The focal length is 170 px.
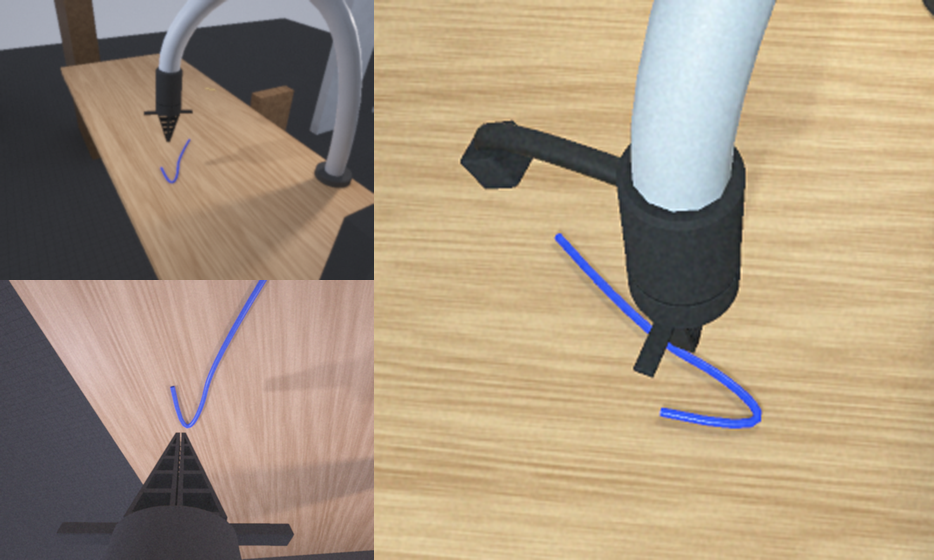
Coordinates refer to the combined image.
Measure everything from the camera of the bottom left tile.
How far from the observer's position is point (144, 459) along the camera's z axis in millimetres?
308

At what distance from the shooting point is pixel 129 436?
0.923 feet

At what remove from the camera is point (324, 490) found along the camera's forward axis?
33.4cm

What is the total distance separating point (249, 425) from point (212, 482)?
0.140 meters

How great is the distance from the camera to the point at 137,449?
0.295 metres

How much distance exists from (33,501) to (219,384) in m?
2.763

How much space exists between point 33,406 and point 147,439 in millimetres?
1527

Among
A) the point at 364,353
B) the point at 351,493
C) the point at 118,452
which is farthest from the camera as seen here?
the point at 118,452

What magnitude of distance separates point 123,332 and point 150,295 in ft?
0.160

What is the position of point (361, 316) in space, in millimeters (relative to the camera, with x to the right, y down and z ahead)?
(182, -108, 182)

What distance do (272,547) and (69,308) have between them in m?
0.653

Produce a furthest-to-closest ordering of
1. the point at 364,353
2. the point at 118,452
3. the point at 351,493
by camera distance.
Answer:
1. the point at 118,452
2. the point at 351,493
3. the point at 364,353

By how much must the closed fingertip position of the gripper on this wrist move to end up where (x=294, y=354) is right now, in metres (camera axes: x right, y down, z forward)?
(0.132, -0.095, 0.047)

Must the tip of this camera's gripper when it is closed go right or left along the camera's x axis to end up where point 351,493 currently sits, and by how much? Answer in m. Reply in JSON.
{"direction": "right", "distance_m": 0.321}

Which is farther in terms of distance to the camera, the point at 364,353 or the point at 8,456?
the point at 8,456

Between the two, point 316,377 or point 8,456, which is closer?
point 316,377

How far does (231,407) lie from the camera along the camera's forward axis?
0.246 m

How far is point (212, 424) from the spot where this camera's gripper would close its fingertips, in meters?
0.115

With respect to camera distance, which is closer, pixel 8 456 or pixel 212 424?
pixel 212 424

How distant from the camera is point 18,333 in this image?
105.5cm

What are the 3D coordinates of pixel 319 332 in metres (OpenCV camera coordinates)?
(0.146, -0.096, 0.191)

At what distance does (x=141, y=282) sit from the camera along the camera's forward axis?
0.174 m

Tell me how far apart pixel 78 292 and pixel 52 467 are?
2.024 meters

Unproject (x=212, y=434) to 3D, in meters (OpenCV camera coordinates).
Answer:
(0.040, 0.022, 0.272)

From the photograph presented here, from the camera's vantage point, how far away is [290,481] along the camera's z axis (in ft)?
1.066

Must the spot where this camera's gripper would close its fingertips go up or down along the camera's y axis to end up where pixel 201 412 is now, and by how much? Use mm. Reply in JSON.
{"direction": "up", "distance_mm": 28}

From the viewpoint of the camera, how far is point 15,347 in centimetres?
109.9
